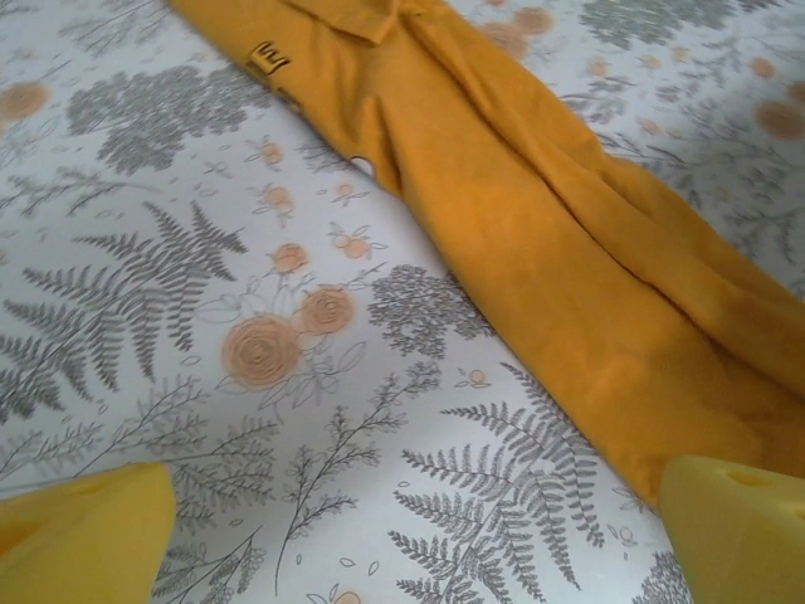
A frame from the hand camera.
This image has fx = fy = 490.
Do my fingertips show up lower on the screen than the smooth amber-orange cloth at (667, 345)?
yes

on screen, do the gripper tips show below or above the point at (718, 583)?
above

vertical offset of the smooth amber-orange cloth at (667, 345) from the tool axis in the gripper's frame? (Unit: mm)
down by 63 mm

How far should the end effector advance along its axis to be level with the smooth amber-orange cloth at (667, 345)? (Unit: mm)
about 157 mm

